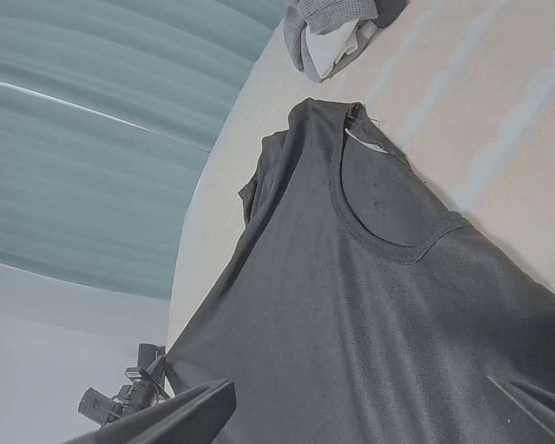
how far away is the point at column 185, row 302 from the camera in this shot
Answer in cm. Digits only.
85.6

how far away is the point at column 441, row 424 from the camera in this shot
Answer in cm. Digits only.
9.5

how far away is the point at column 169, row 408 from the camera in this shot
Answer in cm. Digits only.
7.0

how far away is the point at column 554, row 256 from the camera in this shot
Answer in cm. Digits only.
7.5

